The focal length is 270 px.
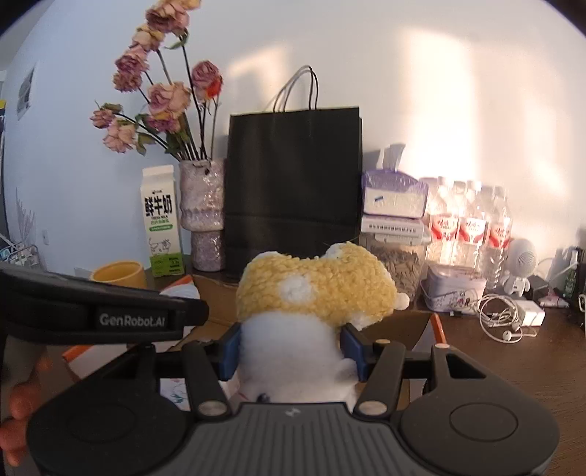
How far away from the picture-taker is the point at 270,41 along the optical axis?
0.469 meters

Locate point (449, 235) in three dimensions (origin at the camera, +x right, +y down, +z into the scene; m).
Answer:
(0.297, -0.055, 0.457)

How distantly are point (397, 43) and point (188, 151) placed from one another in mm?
497

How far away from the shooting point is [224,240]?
0.571m

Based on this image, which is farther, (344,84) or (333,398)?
(344,84)

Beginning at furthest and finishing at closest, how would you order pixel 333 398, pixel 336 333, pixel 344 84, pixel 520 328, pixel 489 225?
1. pixel 344 84
2. pixel 489 225
3. pixel 520 328
4. pixel 336 333
5. pixel 333 398

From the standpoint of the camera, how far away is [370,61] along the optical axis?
43.0 cm

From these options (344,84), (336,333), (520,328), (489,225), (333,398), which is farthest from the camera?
(344,84)

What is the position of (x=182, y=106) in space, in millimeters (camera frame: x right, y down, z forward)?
(-202, -285, 403)

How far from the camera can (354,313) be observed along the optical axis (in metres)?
0.140

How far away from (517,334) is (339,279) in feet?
1.283

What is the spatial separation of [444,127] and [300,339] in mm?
531

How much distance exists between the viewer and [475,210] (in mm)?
442

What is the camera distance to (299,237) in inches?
19.11

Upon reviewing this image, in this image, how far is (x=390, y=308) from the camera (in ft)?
0.502

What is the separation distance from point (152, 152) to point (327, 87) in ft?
1.677

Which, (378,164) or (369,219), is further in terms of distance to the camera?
(378,164)

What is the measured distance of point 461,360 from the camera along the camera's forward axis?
0.074 m

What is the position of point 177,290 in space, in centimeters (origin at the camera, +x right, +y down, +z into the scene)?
(-15.6, 3.5, 34.0)

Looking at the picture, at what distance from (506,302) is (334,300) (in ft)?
1.431

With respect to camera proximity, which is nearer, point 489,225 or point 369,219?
point 369,219

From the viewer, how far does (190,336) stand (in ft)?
1.151

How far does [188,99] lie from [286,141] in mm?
204
